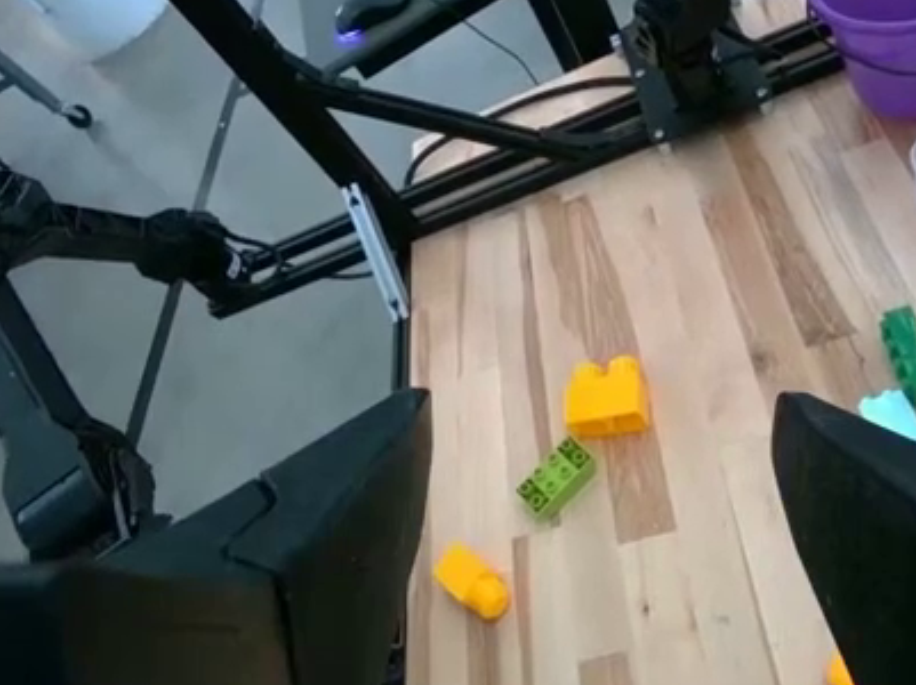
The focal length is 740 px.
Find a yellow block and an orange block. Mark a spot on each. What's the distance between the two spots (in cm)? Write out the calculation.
Yellow block: pixel (467, 576), depth ~ 56.3 cm
Orange block: pixel (608, 412), depth ~ 59.4 cm
Difference in the image plane ~ 16.4 cm
Depth difference = 59.4 - 56.3 = 3.1 cm
Straight-line distance = sqrt(difference in the image plane**2 + depth difference**2) = sqrt(16.4**2 + 3.1**2) = 16.7 cm
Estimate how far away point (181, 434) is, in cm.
218.0
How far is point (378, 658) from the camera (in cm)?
8.4
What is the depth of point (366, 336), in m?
2.092
